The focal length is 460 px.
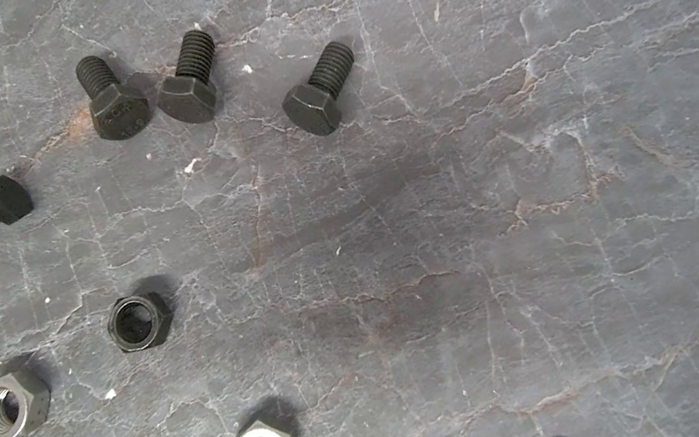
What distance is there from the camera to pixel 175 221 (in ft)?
0.63

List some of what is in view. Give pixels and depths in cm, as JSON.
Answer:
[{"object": "black screws", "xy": [187, 84], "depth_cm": 17.6}, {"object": "nuts", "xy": [1, 405], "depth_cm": 17.8}]

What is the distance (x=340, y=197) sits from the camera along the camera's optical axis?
192 millimetres

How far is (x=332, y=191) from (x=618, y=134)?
119 millimetres

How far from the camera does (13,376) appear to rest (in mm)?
174

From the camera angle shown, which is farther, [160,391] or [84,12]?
[84,12]

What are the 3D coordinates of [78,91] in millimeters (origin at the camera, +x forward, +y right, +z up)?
(200, -124, 54)

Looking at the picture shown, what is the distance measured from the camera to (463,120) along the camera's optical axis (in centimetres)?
19.5

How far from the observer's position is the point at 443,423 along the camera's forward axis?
0.590ft

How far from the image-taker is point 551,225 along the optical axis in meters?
0.19

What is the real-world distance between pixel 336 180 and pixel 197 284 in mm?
71

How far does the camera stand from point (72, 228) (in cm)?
19.2

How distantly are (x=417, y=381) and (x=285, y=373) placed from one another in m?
0.05

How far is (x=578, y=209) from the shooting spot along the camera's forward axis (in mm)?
189

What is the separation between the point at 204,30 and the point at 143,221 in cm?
8.5

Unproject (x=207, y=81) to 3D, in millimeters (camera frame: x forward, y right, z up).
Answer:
(189, -61, 55)

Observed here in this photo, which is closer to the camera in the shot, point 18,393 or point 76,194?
point 18,393
